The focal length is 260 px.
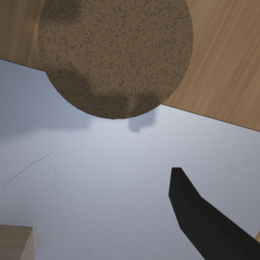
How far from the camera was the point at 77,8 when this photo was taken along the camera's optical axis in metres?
0.137

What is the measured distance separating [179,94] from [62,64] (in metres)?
0.074

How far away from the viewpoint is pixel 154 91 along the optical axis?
15.8 centimetres

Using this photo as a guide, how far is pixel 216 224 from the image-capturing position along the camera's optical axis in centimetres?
7.9

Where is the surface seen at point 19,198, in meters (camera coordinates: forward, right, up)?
(0.190, -0.083, -0.052)

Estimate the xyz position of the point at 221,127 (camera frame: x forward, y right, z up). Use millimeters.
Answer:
(174, 61, 1)

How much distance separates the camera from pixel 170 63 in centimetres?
15.2

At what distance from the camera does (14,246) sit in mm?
183

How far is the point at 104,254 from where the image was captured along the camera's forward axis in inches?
8.52

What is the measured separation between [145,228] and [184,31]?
0.487 feet

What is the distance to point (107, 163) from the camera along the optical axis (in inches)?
7.12

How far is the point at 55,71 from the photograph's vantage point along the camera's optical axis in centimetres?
15.0

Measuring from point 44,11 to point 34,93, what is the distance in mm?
48

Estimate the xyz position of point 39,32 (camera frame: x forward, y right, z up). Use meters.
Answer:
(0.141, -0.050, 0.054)

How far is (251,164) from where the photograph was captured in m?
0.187
